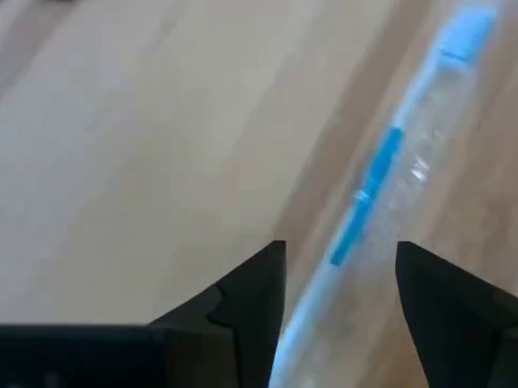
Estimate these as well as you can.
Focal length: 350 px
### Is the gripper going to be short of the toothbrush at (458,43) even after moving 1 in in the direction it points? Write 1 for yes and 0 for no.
1

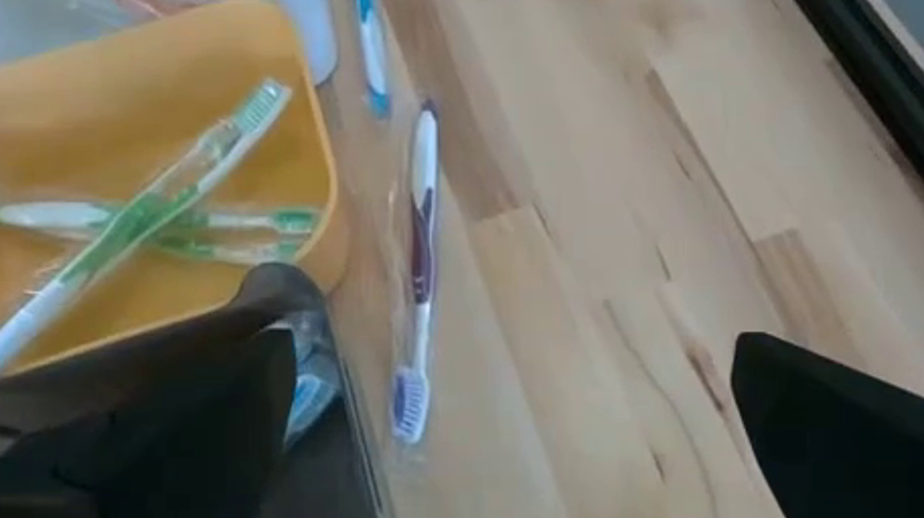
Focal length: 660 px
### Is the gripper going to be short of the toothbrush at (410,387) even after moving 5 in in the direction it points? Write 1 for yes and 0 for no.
1

